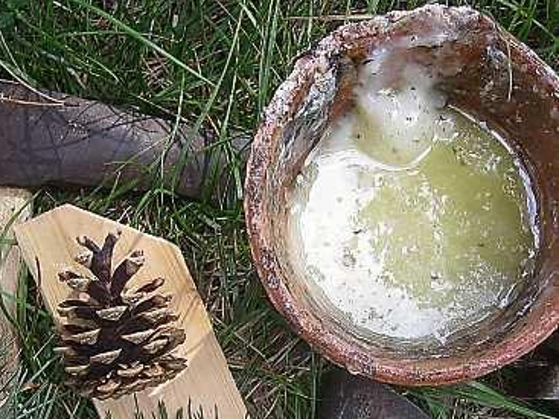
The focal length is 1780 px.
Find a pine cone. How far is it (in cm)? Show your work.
Location: (116, 326)
Edge pixels: (89, 238), (131, 390)
Apparent size = sqrt((131 - 89)^2 + (390 - 238)^2) = 158 px
True size ≈ 6.4 cm
Depth = focal length * true size / apparent size = 1780 * 6.4 / 158 = 72.1 cm
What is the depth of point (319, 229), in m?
0.747
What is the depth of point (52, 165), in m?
0.763
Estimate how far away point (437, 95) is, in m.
0.751
